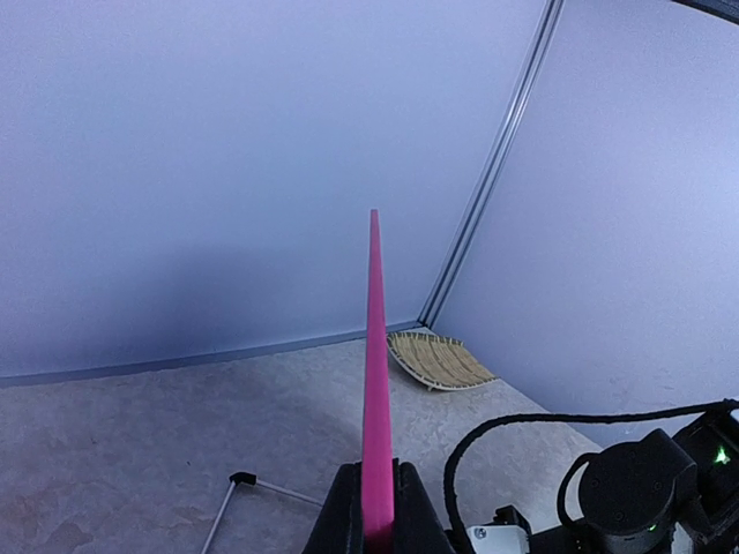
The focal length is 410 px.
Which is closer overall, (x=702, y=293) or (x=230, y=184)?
(x=230, y=184)

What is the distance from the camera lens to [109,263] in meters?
0.39

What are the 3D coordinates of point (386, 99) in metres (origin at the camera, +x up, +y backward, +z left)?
(0.265, -0.570, -0.023)

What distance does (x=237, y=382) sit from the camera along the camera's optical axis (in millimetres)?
500

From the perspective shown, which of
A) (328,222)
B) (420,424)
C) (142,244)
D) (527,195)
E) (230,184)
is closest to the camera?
(142,244)

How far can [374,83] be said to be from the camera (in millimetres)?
539

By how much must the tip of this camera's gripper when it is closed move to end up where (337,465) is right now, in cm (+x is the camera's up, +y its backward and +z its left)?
(-16.2, -33.5, 3.9)

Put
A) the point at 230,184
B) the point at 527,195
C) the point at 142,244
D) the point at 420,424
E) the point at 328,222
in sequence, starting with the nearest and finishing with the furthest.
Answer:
the point at 142,244, the point at 230,184, the point at 420,424, the point at 328,222, the point at 527,195

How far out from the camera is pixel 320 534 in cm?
6.4

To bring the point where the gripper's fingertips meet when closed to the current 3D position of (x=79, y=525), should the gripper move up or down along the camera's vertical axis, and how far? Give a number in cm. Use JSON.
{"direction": "down", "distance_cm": 15.1}

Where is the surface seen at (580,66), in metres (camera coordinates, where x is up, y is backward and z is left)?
(0.455, -0.718, -0.451)

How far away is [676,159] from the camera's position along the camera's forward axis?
607 mm

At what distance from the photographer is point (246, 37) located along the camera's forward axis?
0.38 m

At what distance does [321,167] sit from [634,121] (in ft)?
2.05

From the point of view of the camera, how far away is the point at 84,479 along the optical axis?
10.66 inches

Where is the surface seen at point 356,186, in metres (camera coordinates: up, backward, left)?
(0.140, -0.617, 0.022)

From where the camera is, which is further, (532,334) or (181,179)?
(532,334)

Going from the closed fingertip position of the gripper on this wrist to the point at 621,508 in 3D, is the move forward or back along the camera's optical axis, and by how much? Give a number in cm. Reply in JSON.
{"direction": "forward", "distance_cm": 7.0}

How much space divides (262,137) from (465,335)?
673mm

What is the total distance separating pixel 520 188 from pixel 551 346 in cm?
34.9

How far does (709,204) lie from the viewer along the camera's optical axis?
0.57 metres

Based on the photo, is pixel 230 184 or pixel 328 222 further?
pixel 328 222

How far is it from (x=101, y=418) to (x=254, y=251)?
29.4 centimetres

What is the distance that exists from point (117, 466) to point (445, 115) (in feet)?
2.31

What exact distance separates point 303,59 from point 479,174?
53.4cm

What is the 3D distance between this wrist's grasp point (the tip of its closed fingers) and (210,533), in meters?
0.29

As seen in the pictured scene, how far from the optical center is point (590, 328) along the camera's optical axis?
0.74m
